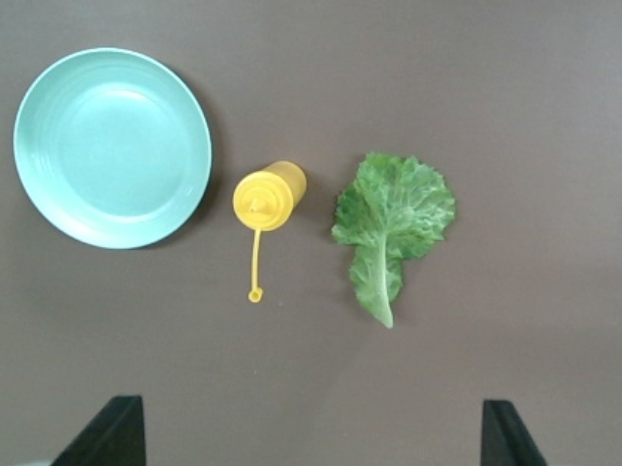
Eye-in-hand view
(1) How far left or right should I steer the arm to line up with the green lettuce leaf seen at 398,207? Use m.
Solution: right by 0.057
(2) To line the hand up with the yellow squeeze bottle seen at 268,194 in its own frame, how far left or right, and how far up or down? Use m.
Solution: left by 0.055, up by 0.033
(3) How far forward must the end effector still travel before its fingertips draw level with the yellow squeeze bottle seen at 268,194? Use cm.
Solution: 29.1
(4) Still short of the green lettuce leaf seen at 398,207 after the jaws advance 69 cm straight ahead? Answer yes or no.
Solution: no
